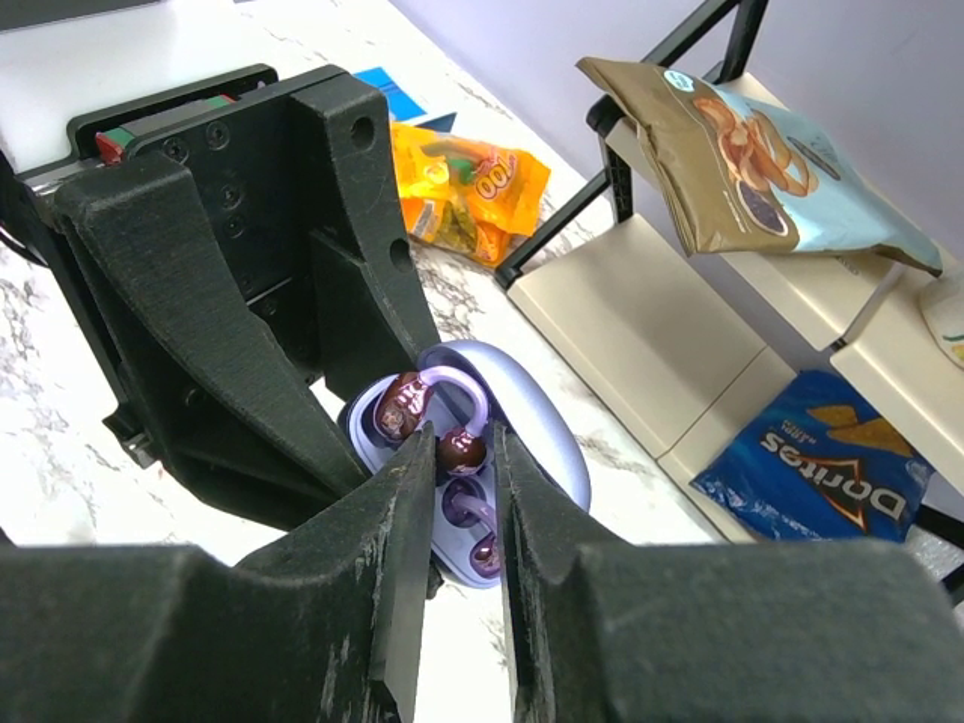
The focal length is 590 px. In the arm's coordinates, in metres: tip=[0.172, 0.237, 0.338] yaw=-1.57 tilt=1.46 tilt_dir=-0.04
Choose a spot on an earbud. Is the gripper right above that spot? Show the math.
Earbud: at (402, 405)
Where the gripper would land: (461, 442)
Error right in the picture ≈ -0.015 m
Error up in the picture ≈ 0.006 m
Picture right, in the arm's axes = (cos(yaw), sin(yaw)) = (cos(-1.57), sin(-1.57)) = (0.001, -1.000)
Picture up, in the arm's axes = (-sin(yaw), cos(yaw)) = (1.000, 0.001)
Move = error right × picture right + error up × picture up = -0.015 × (0.001, -1.000) + 0.006 × (1.000, 0.001) = (0.006, 0.015) m
New position = tip + move = (0.172, 0.237) + (0.006, 0.015) = (0.178, 0.252) m
Distance to move = √(0.006² + 0.015²) = 0.016 m
Lined up (within 0.02 m)? 0.016 < 0.02, so yes
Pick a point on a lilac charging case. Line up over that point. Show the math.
Lilac charging case: at (520, 405)
Where the gripper would land: (461, 442)
Error right in the picture ≈ 0.011 m
Error up in the picture ≈ 0.005 m
Picture right, in the arm's axes = (cos(yaw), sin(yaw)) = (cos(-1.57), sin(-1.57)) = (0.001, -1.000)
Picture up, in the arm's axes = (-sin(yaw), cos(yaw)) = (1.000, 0.001)
Move = error right × picture right + error up × picture up = 0.011 × (0.001, -1.000) + 0.005 × (1.000, 0.001) = (0.005, -0.011) m
New position = tip + move = (0.172, 0.237) + (0.005, -0.011) = (0.177, 0.226) m
Distance to move = √(0.005² + (-0.011)²) = 0.012 m
Lined up to begin with (within 0.02 m)? 0.012 < 0.02, so yes
